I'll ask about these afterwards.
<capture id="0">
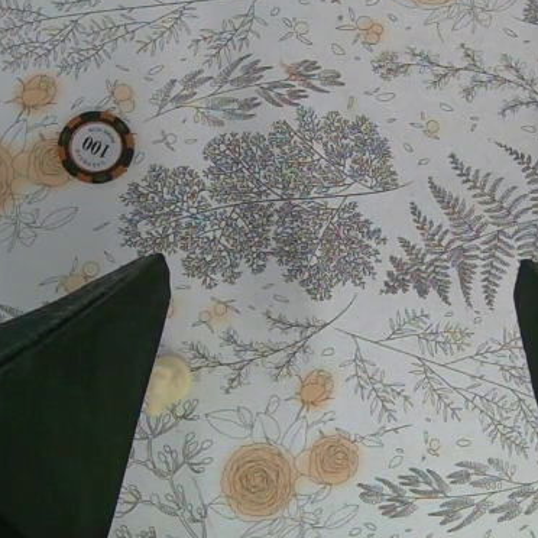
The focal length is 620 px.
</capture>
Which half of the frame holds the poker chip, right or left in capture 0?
left

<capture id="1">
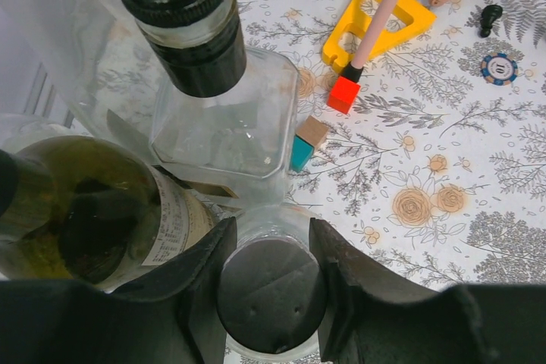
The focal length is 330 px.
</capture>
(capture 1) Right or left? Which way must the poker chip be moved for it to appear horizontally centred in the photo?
left

